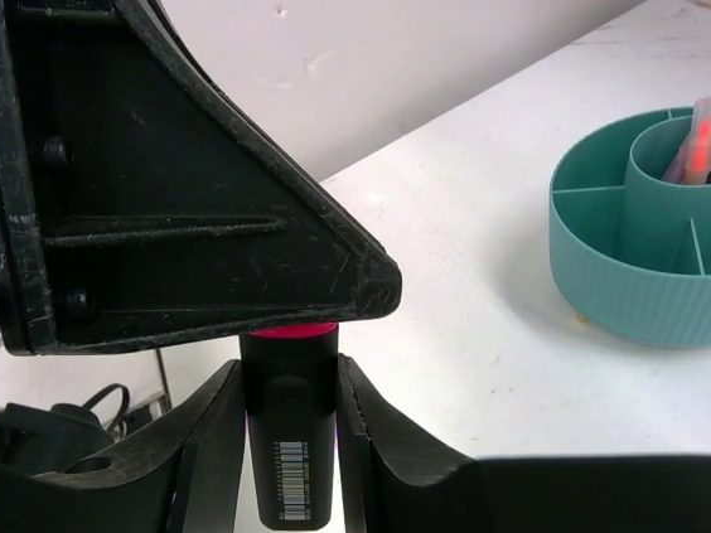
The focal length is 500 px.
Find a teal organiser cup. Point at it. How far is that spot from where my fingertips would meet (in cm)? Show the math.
Where the fingertips would meet: pixel (292, 370), depth ≈ 14.9 cm
Teal organiser cup: pixel (628, 232), depth ≈ 32.2 cm
Forward = object depth − fingertip depth = 32.2 − 14.9 = 17.3 cm
Right of the fingertips ≈ 21.3 cm
Down from the fingertips ≈ -6.7 cm
Straight-line distance = √(forward² + right² + down²) = √(17.3² + 21.3² + (-6.7)²) = 28.2 cm
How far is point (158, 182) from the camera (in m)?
0.10
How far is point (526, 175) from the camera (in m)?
0.47
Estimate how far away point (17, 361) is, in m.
0.57
